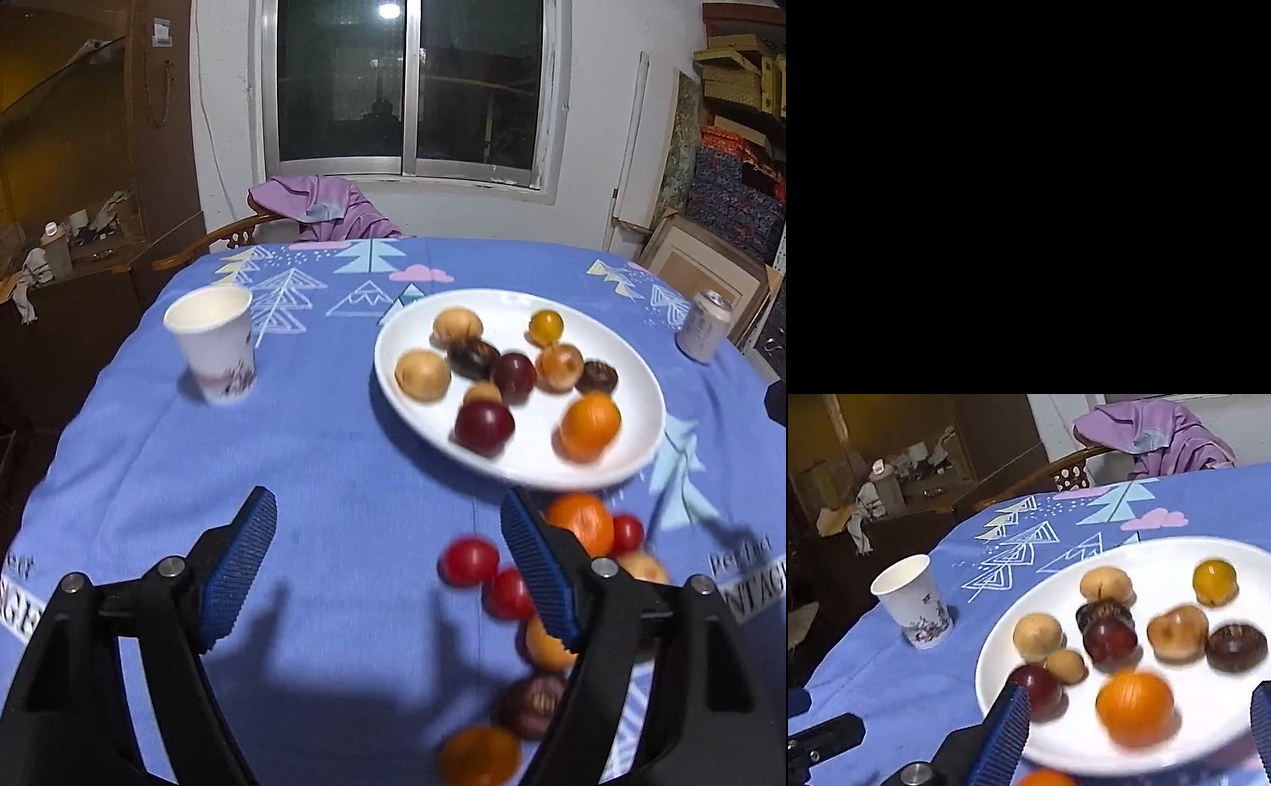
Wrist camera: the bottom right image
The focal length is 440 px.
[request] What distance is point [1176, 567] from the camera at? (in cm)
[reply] Roughly 38.4 cm
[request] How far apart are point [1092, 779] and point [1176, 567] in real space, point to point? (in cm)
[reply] Roughly 21.7 cm
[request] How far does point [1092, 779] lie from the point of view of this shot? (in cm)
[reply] Roughly 25.4 cm
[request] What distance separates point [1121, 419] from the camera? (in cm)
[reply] Roughly 113.7 cm
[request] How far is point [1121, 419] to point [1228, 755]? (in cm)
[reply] Roughly 108.9 cm
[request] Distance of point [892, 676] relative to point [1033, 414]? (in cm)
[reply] Roughly 132.0 cm
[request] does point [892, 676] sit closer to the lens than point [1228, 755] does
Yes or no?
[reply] No
